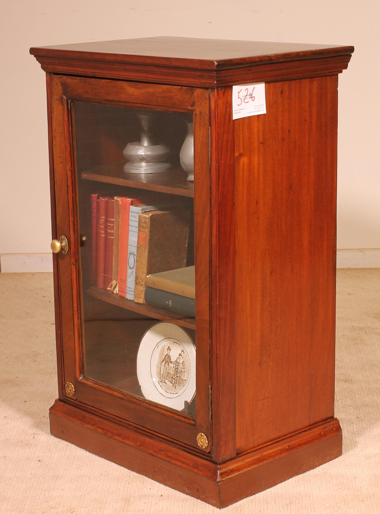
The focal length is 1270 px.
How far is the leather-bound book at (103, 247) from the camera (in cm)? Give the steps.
Edge pixels: (103, 196), (99, 287)
True size ≈ 18.4 cm
Size in pixels = √((103 - 99)² + (287 - 196)²) = 91 px
Depth = focal length · true size / size in pixels = 1270 · 18.4 / 91 = 256.8 cm
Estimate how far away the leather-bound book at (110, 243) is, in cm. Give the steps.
Edge pixels: (110, 198), (108, 286)
True size ≈ 17.6 cm
Size in pixels = √((110 - 108)² + (286 - 198)²) = 88 px
Depth = focal length · true size / size in pixels = 1270 · 17.6 / 88 = 254.0 cm
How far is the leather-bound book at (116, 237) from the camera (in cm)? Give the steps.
Edge pixels: (117, 196), (115, 284)
True size ≈ 17.5 cm
Size in pixels = √((117 - 115)² + (284 - 196)²) = 88 px
Depth = focal length · true size / size in pixels = 1270 · 17.5 / 88 = 252.6 cm
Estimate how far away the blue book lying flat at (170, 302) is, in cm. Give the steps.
Edge pixels: (144, 294), (195, 308)
True size ≈ 10.1 cm
Size in pixels = √((195 - 144)² + (308 - 294)²) = 53 px
Depth = focal length · true size / size in pixels = 1270 · 10.1 / 53 = 242.0 cm
